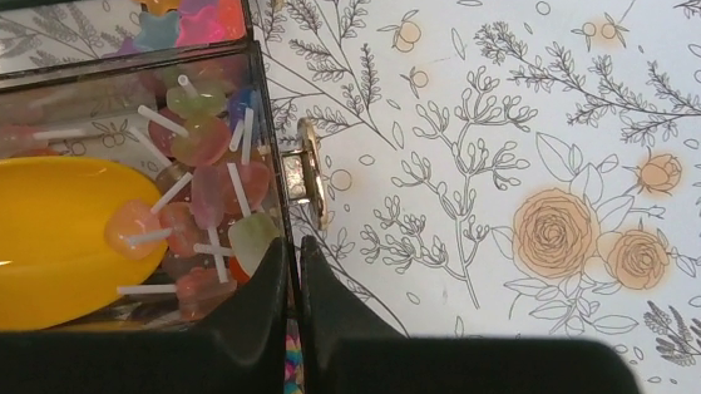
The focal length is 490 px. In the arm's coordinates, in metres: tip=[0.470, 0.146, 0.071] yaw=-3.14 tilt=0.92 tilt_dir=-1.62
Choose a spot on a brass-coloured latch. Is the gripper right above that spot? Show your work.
Brass-coloured latch: at (304, 180)
Spot straight below the gripper: (289, 237)
Error right in the picture ≈ 0.003 m
Error up in the picture ≈ 0.021 m
Picture right, in the arm's axes = (cos(yaw), sin(yaw)) = (cos(-3.14), sin(-3.14)) = (-1.000, -0.002)
Picture up, in the arm's axes = (-sin(yaw), cos(yaw)) = (0.002, -1.000)
Move = error right × picture right + error up × picture up = 0.003 × (-1.000, -0.002) + 0.021 × (0.002, -1.000) = (-0.003, -0.021) m
New position = tip + move = (0.470, 0.146) + (-0.003, -0.021) = (0.467, 0.125) m
Length of the move = √((-0.003)² + (-0.021)²) = 0.021 m
Lined up (within 0.02 m)? 0.021 ≥ 0.02, so no
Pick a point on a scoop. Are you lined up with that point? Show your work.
Scoop: at (3, 249)
Spot straight below the gripper: (289, 237)
Error right in the picture ≈ -0.098 m
Error up in the picture ≈ -0.002 m
Picture right, in the arm's axes = (cos(yaw), sin(yaw)) = (cos(-3.14), sin(-3.14)) = (-1.000, -0.002)
Picture up, in the arm's axes = (-sin(yaw), cos(yaw)) = (0.002, -1.000)
Move = error right × picture right + error up × picture up = -0.098 × (-1.000, -0.002) + (-0.002) × (0.002, -1.000) = (0.098, 0.002) m
New position = tip + move = (0.470, 0.146) + (0.098, 0.002) = (0.568, 0.148) m
Length of the move = √(0.098² + 0.002²) = 0.098 m
Lined up (within 0.02 m)? 0.098 ≥ 0.02, so no
